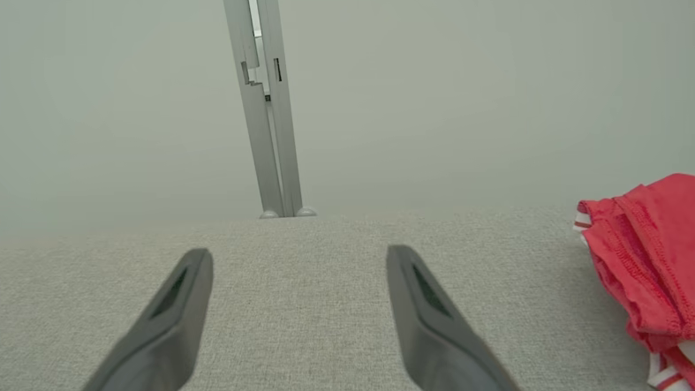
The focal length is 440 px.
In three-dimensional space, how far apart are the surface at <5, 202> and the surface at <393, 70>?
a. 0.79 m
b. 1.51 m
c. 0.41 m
a
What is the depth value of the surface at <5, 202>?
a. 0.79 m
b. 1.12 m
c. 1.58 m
a
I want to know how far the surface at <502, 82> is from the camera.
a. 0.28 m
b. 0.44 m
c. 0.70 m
c
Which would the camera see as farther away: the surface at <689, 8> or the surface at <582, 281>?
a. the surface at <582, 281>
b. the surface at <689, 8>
b
